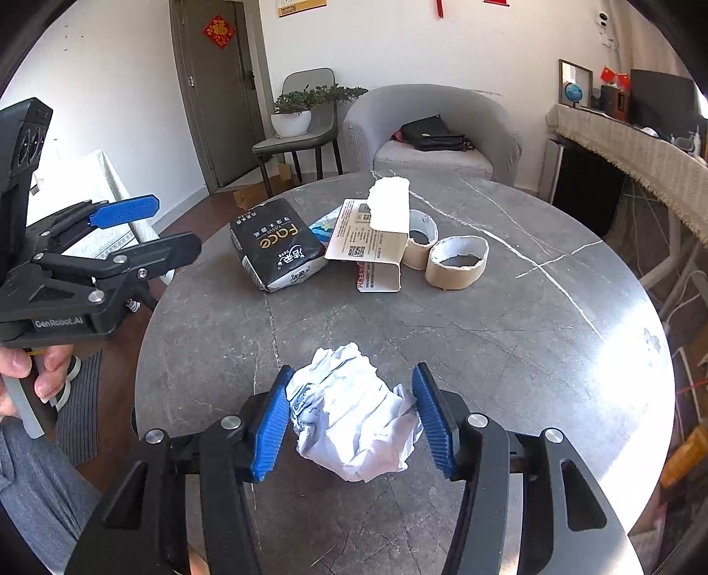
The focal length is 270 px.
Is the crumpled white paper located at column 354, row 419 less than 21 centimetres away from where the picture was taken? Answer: yes
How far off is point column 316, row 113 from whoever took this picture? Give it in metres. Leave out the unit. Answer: 1.279
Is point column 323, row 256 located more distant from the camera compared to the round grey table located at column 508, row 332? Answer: yes
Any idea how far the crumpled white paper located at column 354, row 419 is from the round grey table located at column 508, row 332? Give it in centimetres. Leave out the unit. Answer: 11.7
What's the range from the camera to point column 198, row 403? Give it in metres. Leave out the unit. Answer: 0.136
